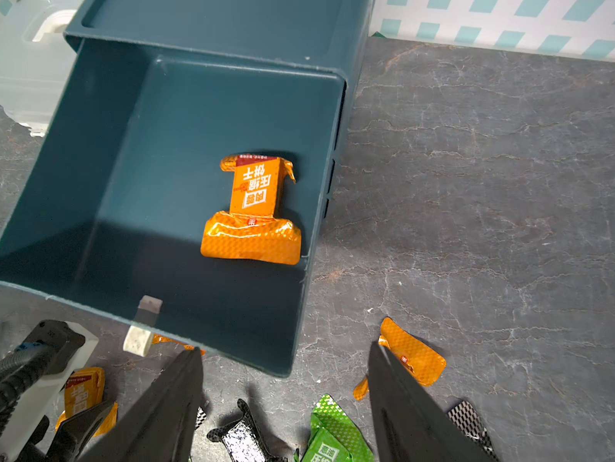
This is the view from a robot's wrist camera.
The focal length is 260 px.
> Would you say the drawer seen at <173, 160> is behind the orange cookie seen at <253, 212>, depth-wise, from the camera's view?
yes
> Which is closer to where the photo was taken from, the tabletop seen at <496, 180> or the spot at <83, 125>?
the spot at <83, 125>
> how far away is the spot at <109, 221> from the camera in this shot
192mm
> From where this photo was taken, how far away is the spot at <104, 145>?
191mm
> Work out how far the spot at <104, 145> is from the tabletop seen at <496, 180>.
442mm
